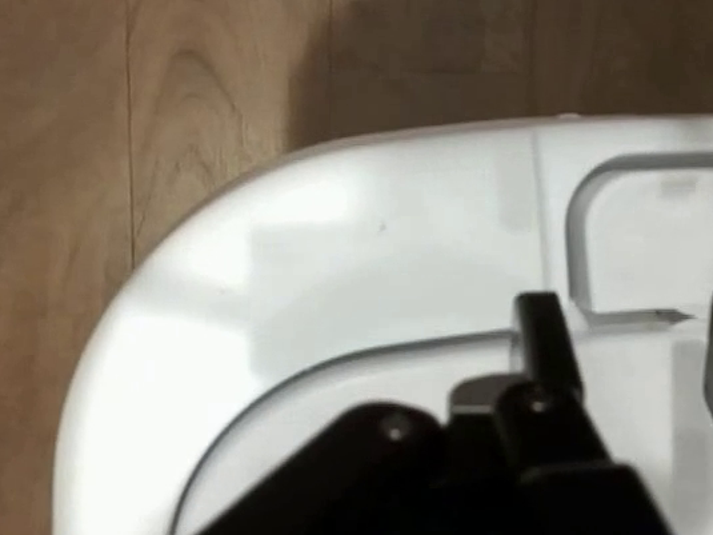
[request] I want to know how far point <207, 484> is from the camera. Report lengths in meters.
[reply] ~0.208 m
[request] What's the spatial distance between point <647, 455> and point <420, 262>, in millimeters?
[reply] ~66 mm
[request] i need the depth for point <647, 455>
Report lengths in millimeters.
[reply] ~211 mm
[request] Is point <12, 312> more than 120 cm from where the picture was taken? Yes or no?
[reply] no
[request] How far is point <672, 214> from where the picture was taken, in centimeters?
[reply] ~20.7 cm
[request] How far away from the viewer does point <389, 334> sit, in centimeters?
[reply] ~20.6 cm
